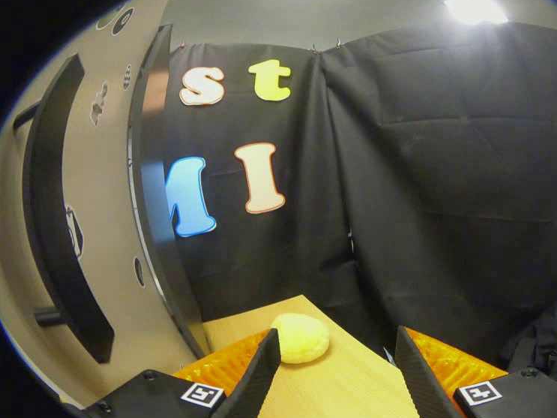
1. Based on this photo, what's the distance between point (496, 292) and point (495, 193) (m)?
0.371
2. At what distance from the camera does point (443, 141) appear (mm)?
606
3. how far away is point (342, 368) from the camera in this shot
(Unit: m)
0.436
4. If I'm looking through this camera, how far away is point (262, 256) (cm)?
93.1
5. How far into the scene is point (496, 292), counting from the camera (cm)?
48.0
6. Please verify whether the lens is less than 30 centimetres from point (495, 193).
no
